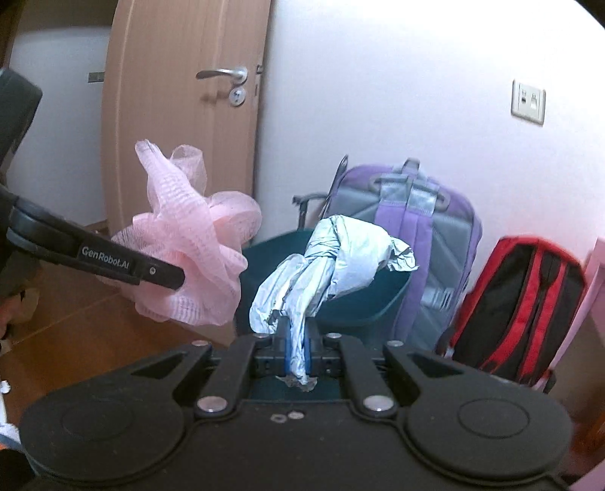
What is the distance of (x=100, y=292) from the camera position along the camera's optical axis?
1.266 m

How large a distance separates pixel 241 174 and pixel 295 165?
0.156 m

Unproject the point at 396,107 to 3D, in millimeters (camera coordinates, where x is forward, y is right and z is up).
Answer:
(571, 229, 355)

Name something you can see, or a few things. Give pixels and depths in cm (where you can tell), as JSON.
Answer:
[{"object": "wooden door", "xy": [182, 132], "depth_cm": 78.2}, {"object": "red-and-black backpack", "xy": [522, 302], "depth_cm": 44.4}, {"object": "crumpled silver-grey wrapper", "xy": [333, 261]}, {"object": "dark teal bin", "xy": [382, 306]}, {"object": "purple backpack", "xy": [416, 227], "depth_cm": 45.4}]

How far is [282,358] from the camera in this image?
93mm

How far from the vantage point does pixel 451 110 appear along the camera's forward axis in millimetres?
500

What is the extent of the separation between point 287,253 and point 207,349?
1.351 feet

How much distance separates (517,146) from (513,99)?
10.8 cm

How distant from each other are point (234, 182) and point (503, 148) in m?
0.714

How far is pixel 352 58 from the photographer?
1.892 ft

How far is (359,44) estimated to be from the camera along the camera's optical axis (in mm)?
549

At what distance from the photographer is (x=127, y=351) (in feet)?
3.175

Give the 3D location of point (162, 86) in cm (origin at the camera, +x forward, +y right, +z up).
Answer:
(73.4, -46.1, 57.1)

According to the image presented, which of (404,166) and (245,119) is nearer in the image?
(404,166)

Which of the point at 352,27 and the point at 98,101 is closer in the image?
the point at 352,27

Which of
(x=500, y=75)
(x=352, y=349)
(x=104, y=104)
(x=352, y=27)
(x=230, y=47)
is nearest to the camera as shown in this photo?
(x=352, y=349)

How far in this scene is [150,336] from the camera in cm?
107.4

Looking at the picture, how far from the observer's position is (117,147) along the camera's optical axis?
0.902 metres
